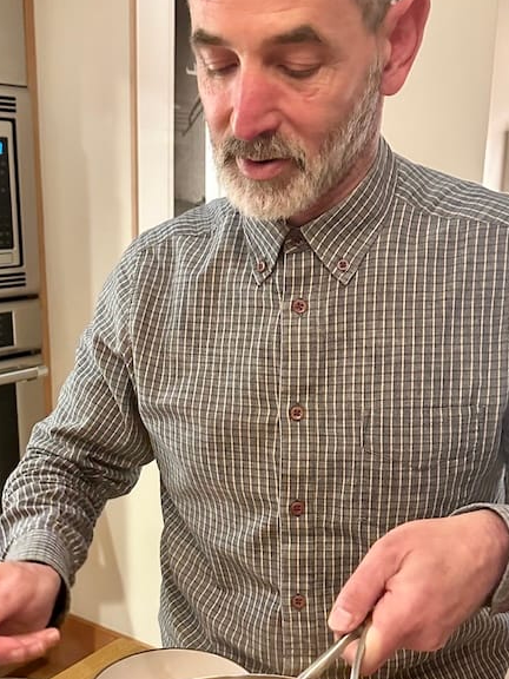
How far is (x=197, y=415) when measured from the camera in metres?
1.16

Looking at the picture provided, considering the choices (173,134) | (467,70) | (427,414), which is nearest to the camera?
(427,414)

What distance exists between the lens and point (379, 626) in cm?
73

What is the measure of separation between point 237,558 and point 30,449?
12.8 inches

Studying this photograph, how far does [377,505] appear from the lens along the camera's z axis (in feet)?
3.68

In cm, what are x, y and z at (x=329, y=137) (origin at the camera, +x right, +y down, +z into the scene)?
(8, -22, 106)

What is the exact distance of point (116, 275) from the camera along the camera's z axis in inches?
51.0

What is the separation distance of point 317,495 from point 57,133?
1.68 m

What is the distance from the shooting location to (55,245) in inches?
101

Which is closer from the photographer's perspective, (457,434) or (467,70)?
(457,434)

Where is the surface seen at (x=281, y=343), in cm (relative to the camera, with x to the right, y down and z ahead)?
(3, 1, 113)

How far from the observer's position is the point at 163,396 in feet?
3.92

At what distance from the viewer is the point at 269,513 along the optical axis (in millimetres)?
1129

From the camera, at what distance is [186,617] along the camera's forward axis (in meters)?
1.24

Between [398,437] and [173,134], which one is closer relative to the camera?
[398,437]

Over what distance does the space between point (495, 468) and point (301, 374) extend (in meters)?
0.27

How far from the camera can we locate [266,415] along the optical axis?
3.71ft

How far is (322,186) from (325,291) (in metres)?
0.12

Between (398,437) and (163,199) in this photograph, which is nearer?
(398,437)

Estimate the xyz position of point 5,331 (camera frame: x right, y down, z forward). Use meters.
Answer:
(-0.67, -0.02, 2.47)

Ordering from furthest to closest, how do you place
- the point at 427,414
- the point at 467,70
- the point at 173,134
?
1. the point at 173,134
2. the point at 467,70
3. the point at 427,414

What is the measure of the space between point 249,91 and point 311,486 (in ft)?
1.50

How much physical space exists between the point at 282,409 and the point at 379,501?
0.16m
